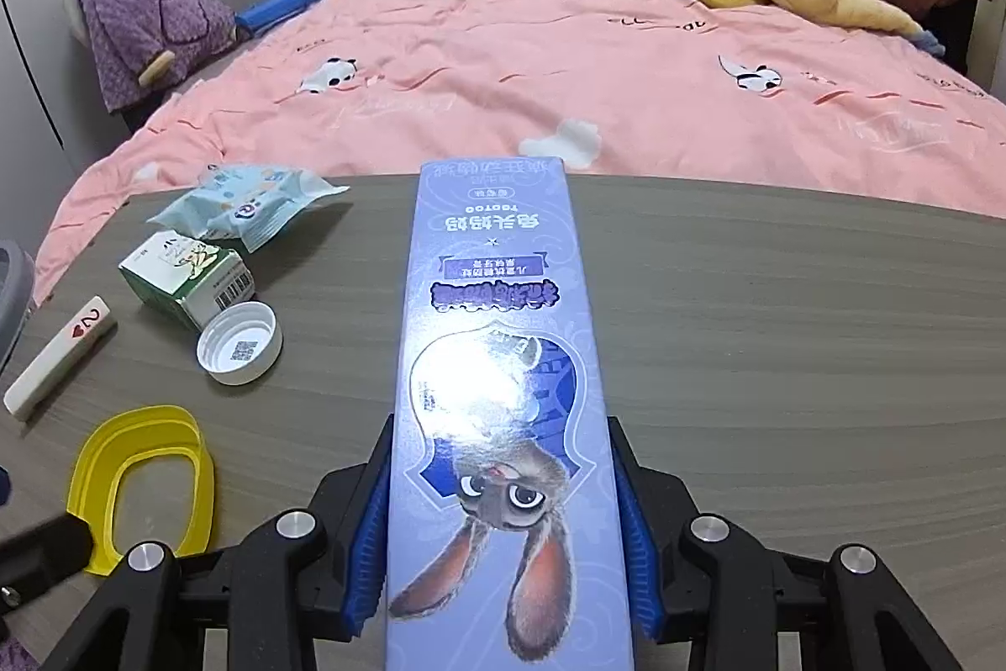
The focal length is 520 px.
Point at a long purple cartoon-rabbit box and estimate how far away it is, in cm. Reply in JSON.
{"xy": [509, 645], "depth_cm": 7.3}
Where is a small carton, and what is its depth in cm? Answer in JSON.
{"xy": [192, 280], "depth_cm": 20.4}
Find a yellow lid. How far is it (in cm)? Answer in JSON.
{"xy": [135, 435], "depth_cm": 16.8}
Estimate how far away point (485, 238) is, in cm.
13.0
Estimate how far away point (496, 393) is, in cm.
10.4
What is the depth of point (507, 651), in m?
0.072
